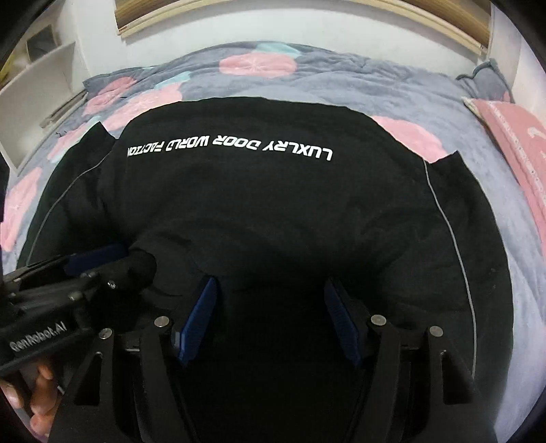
[request] What distance separates the spot at (336,296) from the camera? No need to be exact. Write numbers in words.
[reply] nine centimetres
[request] Give me the range from the camera to the spot at (208,162). No need to be exact. Write numbers in words.
[reply] thirteen centimetres
[request] The spot at (100,285) — depth? No need to be exact. Write numbers in words.
[reply] nine centimetres
[request] Any idea how far the spot at (336,296) is from the spot at (192,188)? No need to be exact. Write numbers in words.
[reply] eleven centimetres
[request] Estimate how far from the lens the spot at (383,341) is. No need to be exact. Write numbers in words.
[reply] six centimetres
[request] Check if the spot at (395,65) is closer to camera than the spot at (420,335). (Y/N)
[reply] N
[request] Give me the range from the camera to the spot at (192,188). No need to be exact. Write numbers in words.
[reply] thirteen centimetres
[request] How far apart are the spot at (208,162) and the spot at (383,341) in real space, point to point? No need to be exact. Write numbers in words.
[reply] fourteen centimetres
